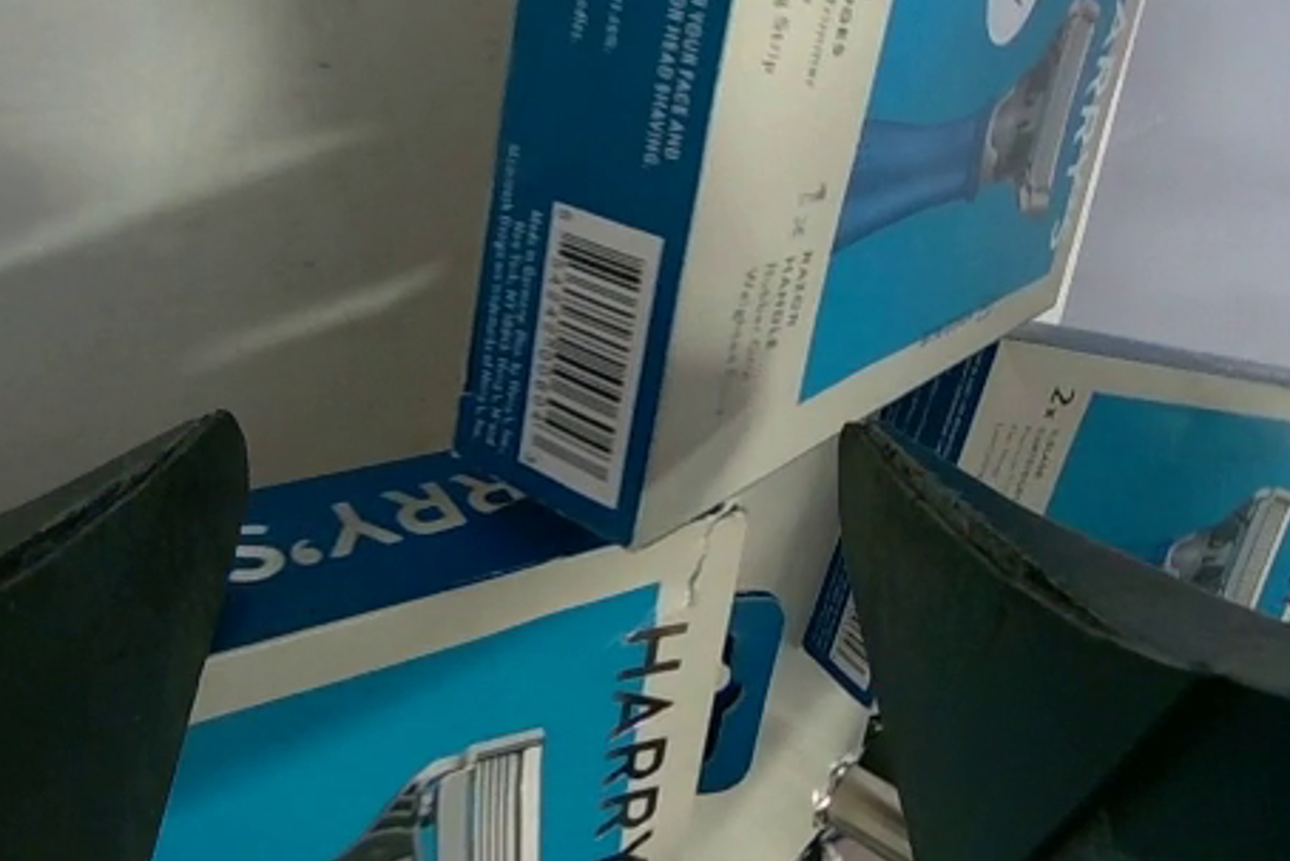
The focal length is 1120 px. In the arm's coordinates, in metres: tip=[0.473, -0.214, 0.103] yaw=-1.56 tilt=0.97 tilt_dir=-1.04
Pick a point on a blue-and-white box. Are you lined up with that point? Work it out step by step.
Blue-and-white box: pixel (438, 762)
Going straight down, the gripper lands at: (537, 433)
Gap right in the image ≈ -0.015 m
Gap up in the image ≈ -0.057 m
Image right, in the arm's axes = (cos(yaw), sin(yaw)) = (cos(-1.56), sin(-1.56)) = (0.011, -1.000)
Image up, in the arm's axes = (-sin(yaw), cos(yaw)) = (1.000, 0.011)
Move = gap right * image right + gap up * image up = -0.015 * (0.011, -1.000) + (-0.057) * (1.000, 0.011) = (-0.057, 0.014) m
Target = tip + move = (0.473, -0.214) + (-0.057, 0.014) = (0.416, -0.200) m
Distance to move = sqrt((-0.057)^2 + 0.014^2) = 0.059 m
Lined up (within 0.02 m)? 0.059 >= 0.02, so no
